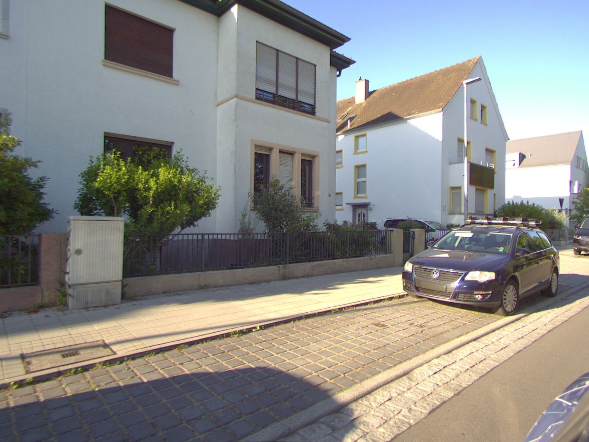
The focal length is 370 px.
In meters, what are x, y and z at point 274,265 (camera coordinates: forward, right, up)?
(8.46, -0.46, -0.98)

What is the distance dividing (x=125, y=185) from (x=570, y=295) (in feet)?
30.4

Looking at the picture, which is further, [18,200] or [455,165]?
[455,165]

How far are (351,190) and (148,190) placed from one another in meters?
19.8

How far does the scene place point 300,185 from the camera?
11742 millimetres

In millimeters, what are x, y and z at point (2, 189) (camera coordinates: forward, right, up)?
(5090, -4263, 446)

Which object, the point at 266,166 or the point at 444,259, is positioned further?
the point at 266,166

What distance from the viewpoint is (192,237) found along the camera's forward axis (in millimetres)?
10278

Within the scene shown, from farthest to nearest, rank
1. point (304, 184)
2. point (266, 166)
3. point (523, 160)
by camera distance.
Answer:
point (523, 160), point (304, 184), point (266, 166)

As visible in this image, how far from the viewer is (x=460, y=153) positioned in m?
22.5

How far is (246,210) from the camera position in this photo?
10.3 m

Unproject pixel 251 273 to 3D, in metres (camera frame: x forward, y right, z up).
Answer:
(7.95, -0.94, -1.11)

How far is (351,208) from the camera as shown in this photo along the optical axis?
25.3 m

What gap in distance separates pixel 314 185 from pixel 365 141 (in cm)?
1361

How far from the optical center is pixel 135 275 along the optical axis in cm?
629

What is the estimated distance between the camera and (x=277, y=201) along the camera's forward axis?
9.51 metres

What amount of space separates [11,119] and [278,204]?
624 centimetres

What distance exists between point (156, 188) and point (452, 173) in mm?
18743

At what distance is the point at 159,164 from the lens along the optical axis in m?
7.34

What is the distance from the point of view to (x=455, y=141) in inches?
853

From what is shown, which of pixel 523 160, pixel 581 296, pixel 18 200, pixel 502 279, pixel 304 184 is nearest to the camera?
pixel 18 200

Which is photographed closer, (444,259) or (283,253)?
(444,259)

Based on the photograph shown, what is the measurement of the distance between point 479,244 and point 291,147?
5.91 meters
